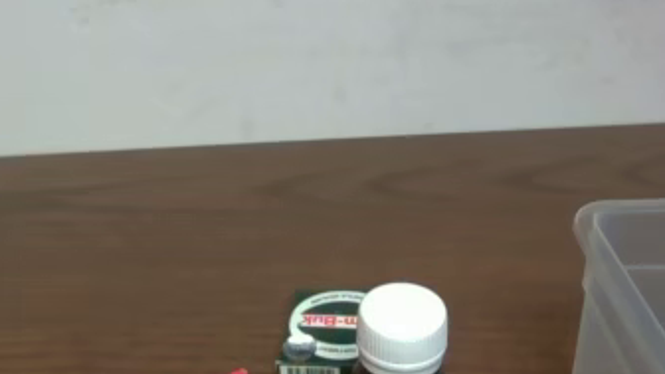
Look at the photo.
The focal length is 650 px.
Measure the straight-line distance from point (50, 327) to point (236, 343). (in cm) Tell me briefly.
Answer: Estimated: 11.9cm.
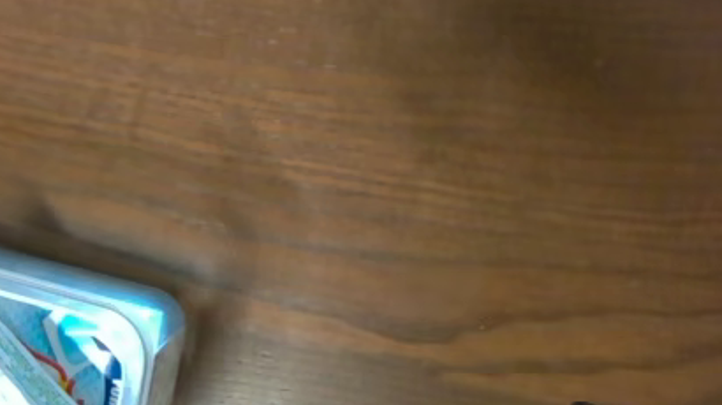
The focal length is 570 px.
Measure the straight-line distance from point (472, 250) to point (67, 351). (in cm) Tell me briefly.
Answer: Estimated: 19.0cm.
